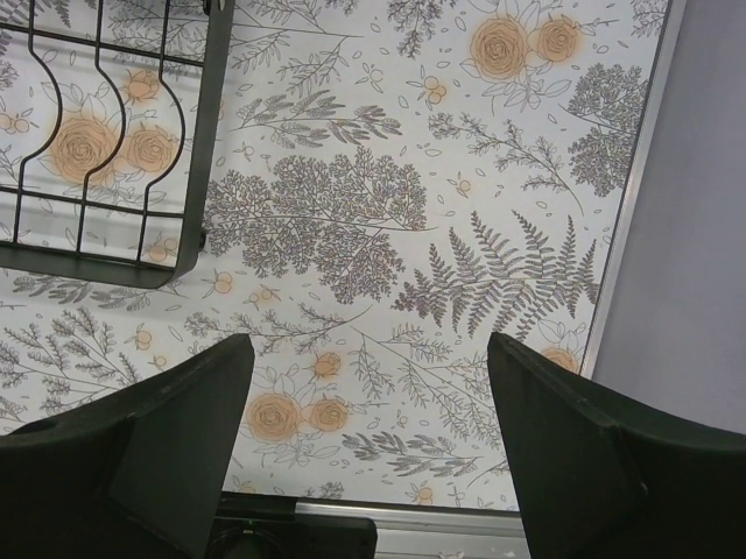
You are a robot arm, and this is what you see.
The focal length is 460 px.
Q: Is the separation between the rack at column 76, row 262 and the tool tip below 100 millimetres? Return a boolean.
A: false
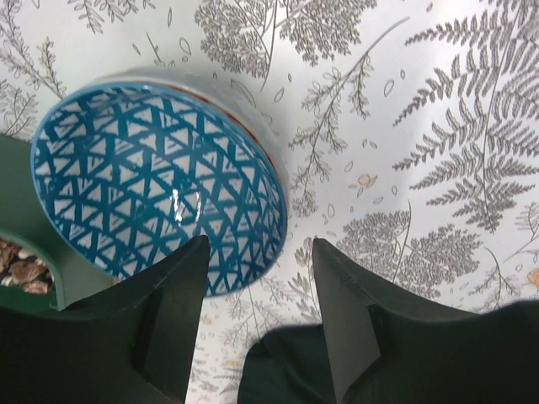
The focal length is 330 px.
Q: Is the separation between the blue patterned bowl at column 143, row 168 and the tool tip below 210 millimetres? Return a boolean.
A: true
